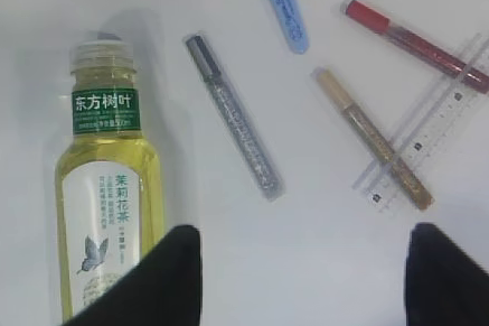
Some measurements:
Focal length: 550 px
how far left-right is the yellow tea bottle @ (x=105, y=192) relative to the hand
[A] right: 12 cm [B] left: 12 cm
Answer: B
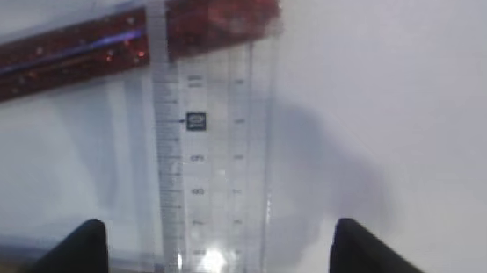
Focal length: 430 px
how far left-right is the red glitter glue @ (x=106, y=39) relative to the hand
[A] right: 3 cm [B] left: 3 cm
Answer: B
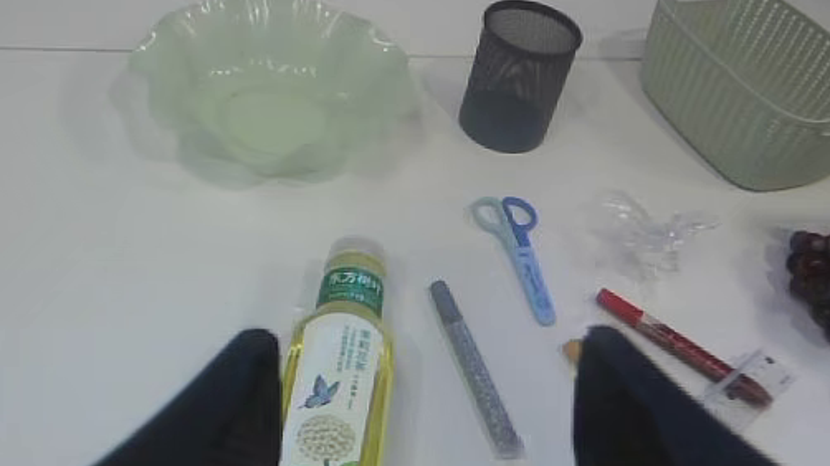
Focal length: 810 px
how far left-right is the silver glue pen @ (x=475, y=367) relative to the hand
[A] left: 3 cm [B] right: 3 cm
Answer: B
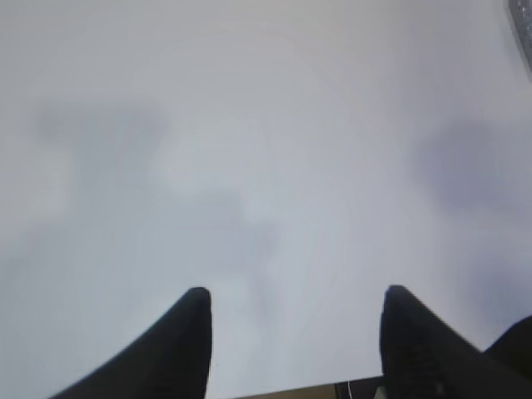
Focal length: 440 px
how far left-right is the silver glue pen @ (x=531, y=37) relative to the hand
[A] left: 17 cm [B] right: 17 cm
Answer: B
